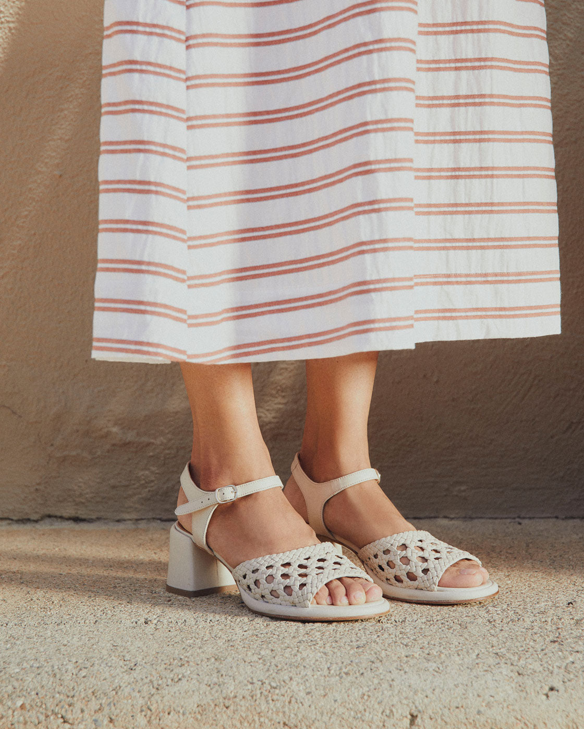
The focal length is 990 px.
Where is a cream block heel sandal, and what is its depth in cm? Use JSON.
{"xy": [258, 574], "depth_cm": 96.0}
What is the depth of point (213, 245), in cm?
98.1
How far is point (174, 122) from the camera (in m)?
0.948
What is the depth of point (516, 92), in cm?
104.0
